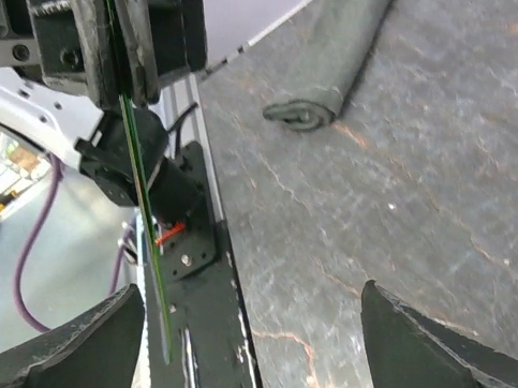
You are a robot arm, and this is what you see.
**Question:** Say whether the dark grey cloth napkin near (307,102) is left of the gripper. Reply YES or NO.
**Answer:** NO.

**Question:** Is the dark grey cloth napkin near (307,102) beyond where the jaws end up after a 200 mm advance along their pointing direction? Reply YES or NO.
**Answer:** YES.

